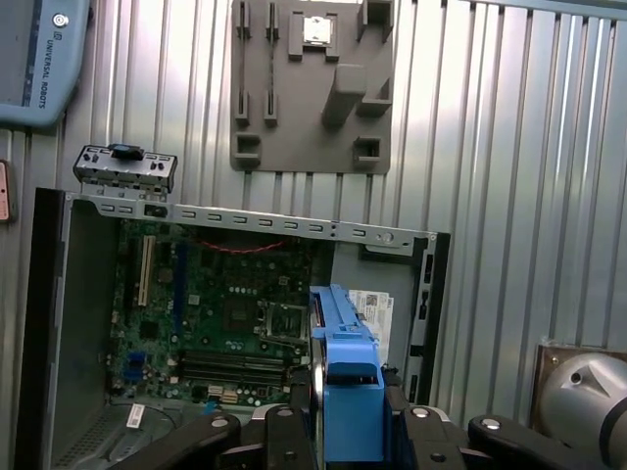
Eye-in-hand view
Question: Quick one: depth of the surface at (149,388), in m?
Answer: Approx. 0.49 m

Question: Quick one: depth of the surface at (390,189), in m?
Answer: Approx. 0.51 m

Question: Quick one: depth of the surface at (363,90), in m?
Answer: Approx. 0.36 m

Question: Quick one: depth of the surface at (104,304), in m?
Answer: Approx. 0.46 m

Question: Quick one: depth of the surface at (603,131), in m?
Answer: Approx. 0.53 m

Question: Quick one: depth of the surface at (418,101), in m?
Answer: Approx. 0.51 m

